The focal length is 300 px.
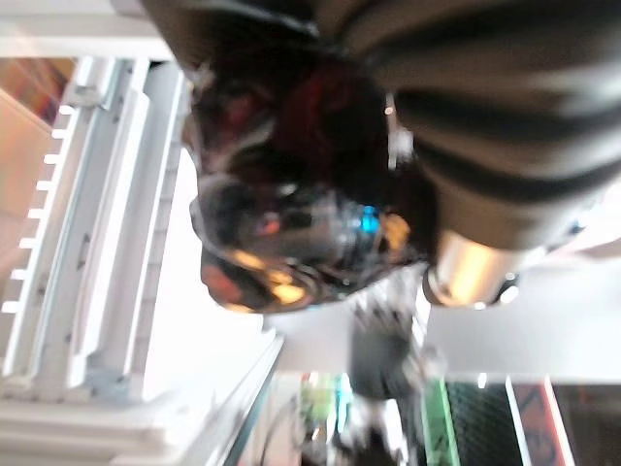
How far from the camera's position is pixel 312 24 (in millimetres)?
71

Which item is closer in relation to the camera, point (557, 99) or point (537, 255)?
point (557, 99)

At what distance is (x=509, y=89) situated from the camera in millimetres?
47

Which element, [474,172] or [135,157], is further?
[135,157]

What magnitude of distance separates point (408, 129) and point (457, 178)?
0.049 ft

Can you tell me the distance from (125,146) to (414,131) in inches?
11.85

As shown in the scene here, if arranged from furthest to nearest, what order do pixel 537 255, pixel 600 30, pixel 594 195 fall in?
1. pixel 537 255
2. pixel 594 195
3. pixel 600 30

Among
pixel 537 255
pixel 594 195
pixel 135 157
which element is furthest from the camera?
pixel 135 157

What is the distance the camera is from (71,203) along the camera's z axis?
270mm

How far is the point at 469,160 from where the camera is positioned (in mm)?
63

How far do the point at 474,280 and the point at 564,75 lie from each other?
0.219ft

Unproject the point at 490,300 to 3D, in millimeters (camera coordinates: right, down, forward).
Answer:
(66, 19, 117)

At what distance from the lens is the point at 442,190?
73mm

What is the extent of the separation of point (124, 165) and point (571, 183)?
32.0 centimetres

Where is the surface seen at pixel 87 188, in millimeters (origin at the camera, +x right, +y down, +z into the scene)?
(-209, -56, 279)

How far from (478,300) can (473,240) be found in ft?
0.14

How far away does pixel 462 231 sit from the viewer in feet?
0.27

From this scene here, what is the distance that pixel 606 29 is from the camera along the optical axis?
0.04 meters

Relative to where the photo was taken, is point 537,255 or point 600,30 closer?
point 600,30

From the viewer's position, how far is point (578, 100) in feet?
0.15

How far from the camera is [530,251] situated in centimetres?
7.8

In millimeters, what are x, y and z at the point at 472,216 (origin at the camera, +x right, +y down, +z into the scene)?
(38, -8, 74)
